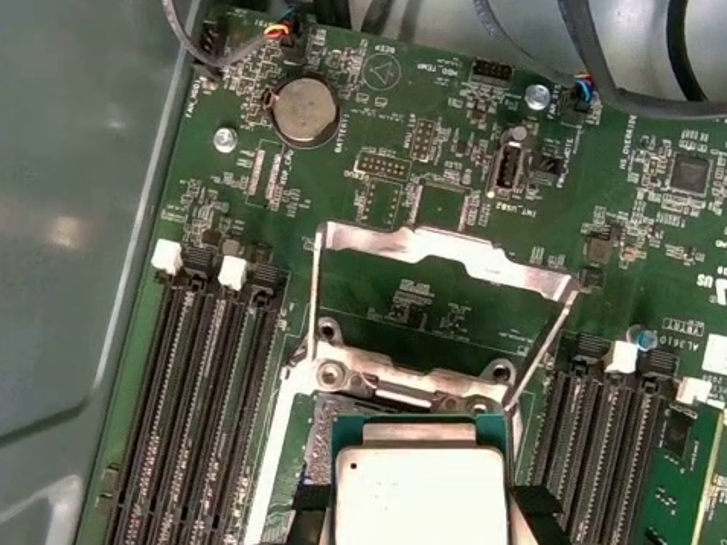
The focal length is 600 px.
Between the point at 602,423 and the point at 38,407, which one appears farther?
the point at 602,423

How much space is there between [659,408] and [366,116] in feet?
0.41

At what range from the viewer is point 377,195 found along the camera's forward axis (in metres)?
0.19

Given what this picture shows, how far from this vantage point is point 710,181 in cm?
18.5

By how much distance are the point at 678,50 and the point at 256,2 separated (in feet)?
0.47

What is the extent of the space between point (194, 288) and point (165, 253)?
14mm

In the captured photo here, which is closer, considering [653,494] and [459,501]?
[459,501]

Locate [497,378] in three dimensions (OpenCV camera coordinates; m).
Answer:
(0.042, 0.033, 0.189)

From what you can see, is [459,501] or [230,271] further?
[230,271]

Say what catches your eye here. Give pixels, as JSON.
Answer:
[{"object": "cpu cover", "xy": [436, 256]}]

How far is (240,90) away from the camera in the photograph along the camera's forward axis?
19.5 centimetres

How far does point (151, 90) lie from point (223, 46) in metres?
0.03

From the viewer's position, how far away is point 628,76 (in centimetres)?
20.1

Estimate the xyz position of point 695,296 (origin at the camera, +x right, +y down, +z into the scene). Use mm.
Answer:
(103, 7, 184)

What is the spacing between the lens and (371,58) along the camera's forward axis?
192 millimetres

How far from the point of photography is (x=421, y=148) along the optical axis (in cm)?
19.1

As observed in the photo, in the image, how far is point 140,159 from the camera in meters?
0.18

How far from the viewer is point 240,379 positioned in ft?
0.63
